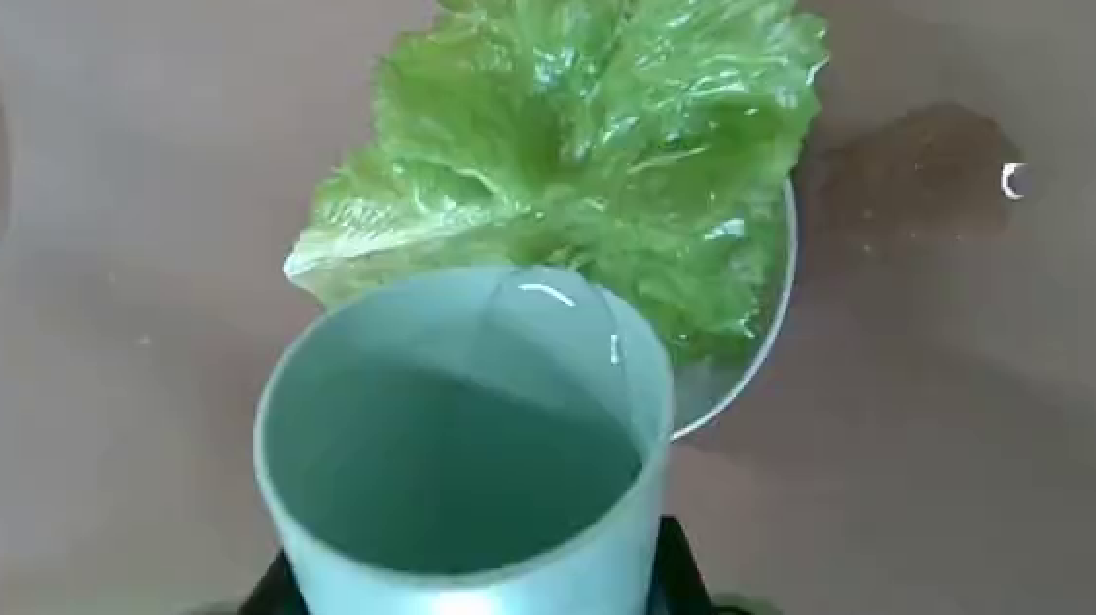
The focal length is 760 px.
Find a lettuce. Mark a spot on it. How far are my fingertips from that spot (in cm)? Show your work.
Where the fingertips would meet: at (494, 539), depth ~ 15.6 cm
Lettuce: at (600, 111), depth ~ 18.5 cm
Ahead = object depth - fingertip depth = 18.5 - 15.6 = 2.9 cm
Right of the fingertips ~ 2.4 cm
Down from the fingertips ~ -9.5 cm
Straight-line distance = sqrt(ahead**2 + right**2 + down**2) = sqrt(2.9**2 + 2.4**2 + (-9.5)**2) = 10.2 cm
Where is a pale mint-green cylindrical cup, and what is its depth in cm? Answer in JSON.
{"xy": [466, 429], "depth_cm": 15.6}
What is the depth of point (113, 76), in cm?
40.0
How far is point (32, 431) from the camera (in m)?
0.502
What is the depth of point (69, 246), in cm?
44.8
